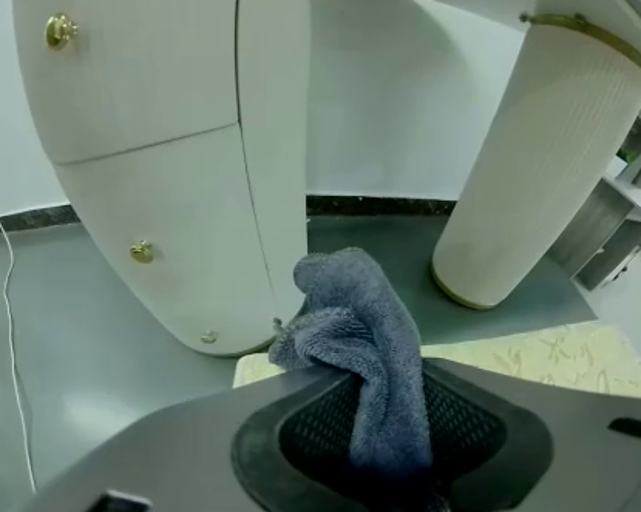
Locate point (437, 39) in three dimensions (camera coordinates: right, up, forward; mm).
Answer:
(285, 617, 445)

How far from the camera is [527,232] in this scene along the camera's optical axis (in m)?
0.38

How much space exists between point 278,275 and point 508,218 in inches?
19.51

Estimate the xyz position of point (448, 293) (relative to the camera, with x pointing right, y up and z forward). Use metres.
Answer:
(0.384, -0.121, 0.631)

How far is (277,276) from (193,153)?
26.3 cm

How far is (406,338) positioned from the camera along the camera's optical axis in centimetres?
9.1

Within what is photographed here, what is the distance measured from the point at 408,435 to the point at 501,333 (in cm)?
69.4

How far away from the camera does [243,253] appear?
0.33 m

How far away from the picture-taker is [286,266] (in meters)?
0.45

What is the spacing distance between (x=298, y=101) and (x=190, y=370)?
59.2cm

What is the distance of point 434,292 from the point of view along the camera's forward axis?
657 mm

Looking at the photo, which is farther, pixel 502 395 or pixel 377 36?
pixel 377 36

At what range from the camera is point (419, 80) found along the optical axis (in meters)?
0.54

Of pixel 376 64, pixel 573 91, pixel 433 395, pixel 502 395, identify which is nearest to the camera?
pixel 502 395

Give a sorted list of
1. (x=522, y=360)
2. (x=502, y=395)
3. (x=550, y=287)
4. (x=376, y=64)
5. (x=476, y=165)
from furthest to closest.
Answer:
1. (x=550, y=287)
2. (x=376, y=64)
3. (x=476, y=165)
4. (x=522, y=360)
5. (x=502, y=395)

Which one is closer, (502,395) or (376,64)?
(502,395)

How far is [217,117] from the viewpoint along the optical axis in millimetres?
201

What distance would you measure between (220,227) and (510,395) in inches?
11.89

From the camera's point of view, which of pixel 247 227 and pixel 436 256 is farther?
pixel 436 256

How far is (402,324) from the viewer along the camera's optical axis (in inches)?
3.70

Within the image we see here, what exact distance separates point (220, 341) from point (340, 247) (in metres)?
0.47

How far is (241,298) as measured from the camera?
39.0cm

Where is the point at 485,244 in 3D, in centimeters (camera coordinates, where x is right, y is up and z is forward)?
(39.5, 2.7, 46.7)
